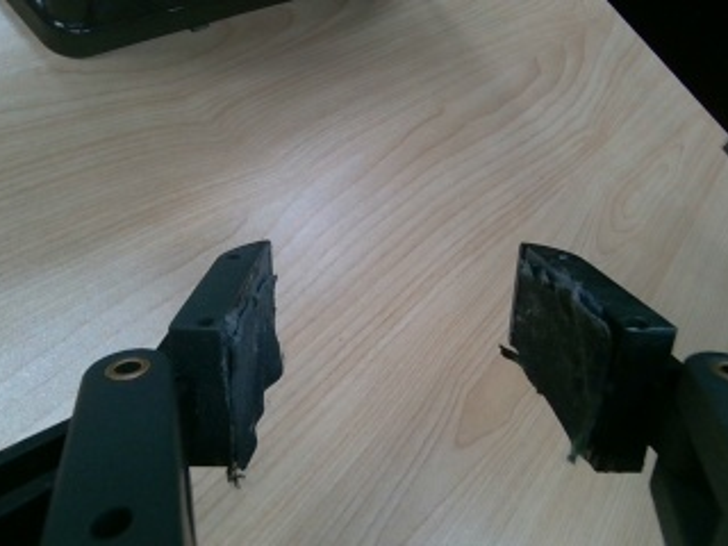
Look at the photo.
Query: Camera-to-point (162,287) range?
Result: About 7.0 inches.
Query: please estimate depth for point (708,158)
Result: I'd estimate 17.9 inches.
Query: Point (164,123) or point (7,474), farther from camera?
Result: Point (164,123), by depth.
Query: Could you tell me how far apart point (472,494) and point (164,123) really are?
Result: About 7.9 inches apart.
Query: Of the two, point (472,494) and point (508,189), which is closest to the camera?
Result: Going with point (472,494).
Query: What is the depth value of point (237,326)?
Result: 3.1 inches.
